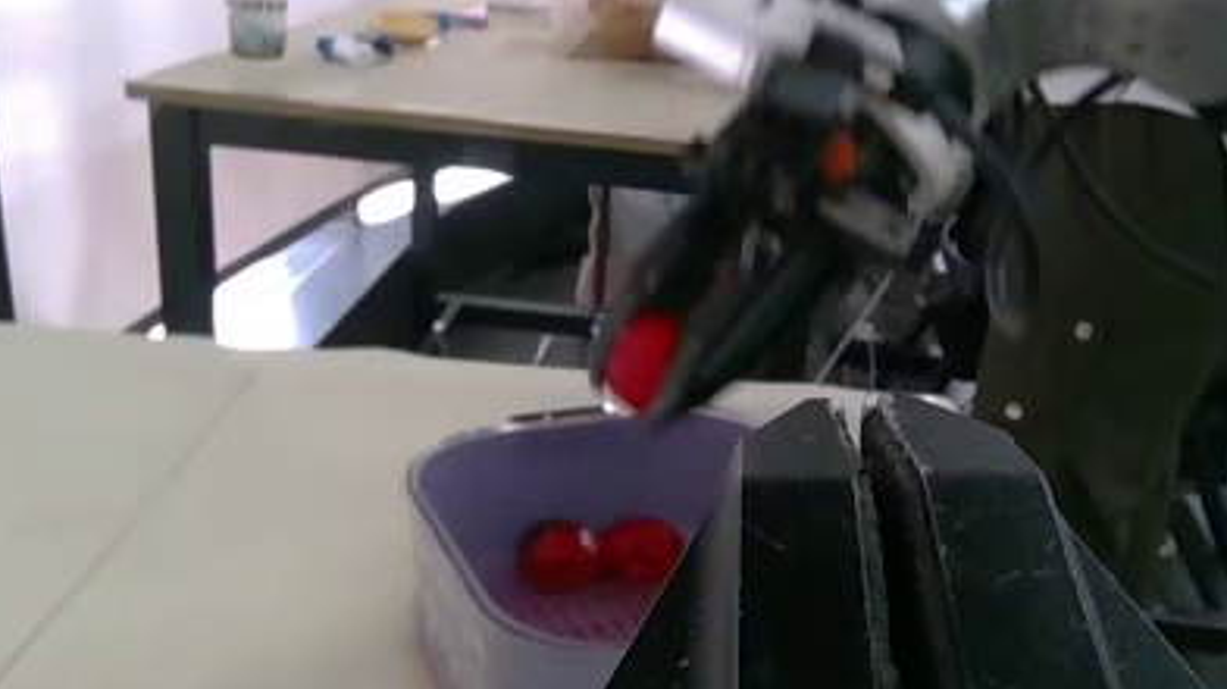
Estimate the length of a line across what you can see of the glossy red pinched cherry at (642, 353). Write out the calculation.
Actual size ≈ 2.7 cm
Edges: (623, 399), (659, 315)
Apparent size = sqrt((659 - 623)^2 + (399 - 315)^2) = 91 px
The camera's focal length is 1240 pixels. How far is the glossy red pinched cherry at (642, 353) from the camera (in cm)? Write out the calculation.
Distance = focal length * actual size / apparent size = 1240 * 2.7 / 91 = 36.8 cm
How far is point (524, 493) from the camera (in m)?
0.471
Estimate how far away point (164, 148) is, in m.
1.262
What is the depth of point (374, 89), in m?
1.337
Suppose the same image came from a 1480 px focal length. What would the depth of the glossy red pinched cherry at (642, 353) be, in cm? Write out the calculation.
Distance = focal length * actual size / apparent size = 1480 * 2.7 / 91 = 43.9 cm
